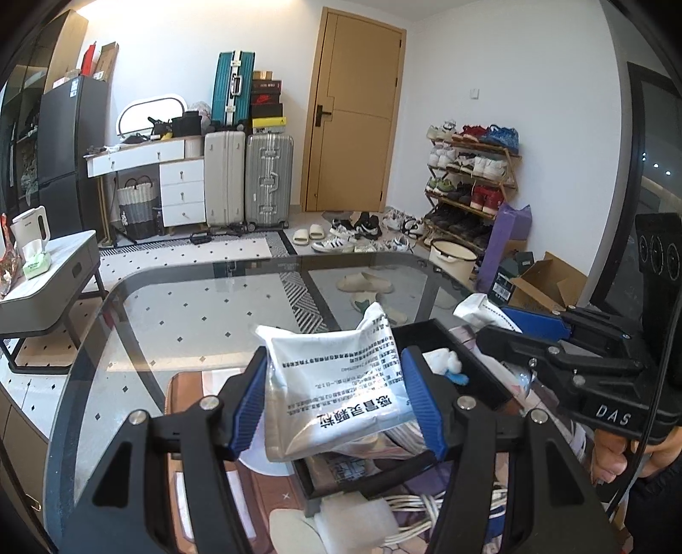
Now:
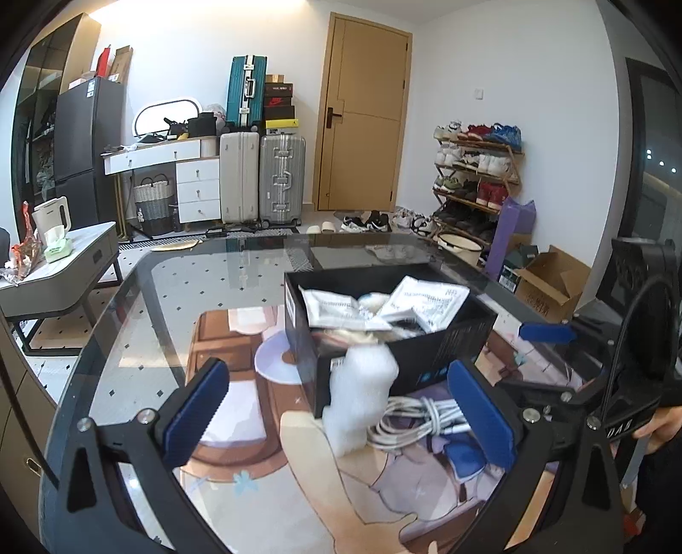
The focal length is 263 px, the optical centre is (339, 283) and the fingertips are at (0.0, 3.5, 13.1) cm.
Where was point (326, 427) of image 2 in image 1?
[319, 530]
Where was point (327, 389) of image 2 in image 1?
[318, 507]
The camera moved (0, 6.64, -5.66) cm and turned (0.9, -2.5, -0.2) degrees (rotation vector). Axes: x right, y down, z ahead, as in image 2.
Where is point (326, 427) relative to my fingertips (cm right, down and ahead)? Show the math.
Match in image 1: (319, 530)
Lens distortion: too large to triangulate
Estimated depth ≈ 17.5 cm
Right of the camera ≈ -0.9 cm
Down from the camera ≈ 10.8 cm
Offset = (right, down, depth) − fingertips = (-0.9, 10.8, 17.5) − (0.0, 3.5, 13.1) = (-0.9, 7.3, 4.4) cm
Between the fingers? no
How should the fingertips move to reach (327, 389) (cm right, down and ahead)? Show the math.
Match in image 1: (318, 507)
Lens distortion: too large to triangulate
Estimated depth ≈ 17.2 cm
Right of the camera ≈ -0.8 cm
Down from the camera ≈ 7.4 cm
Offset = (right, down, depth) − fingertips = (-0.8, 7.4, 17.2) − (0.0, 3.5, 13.1) = (-0.8, 3.9, 4.1) cm
Between the fingers? no
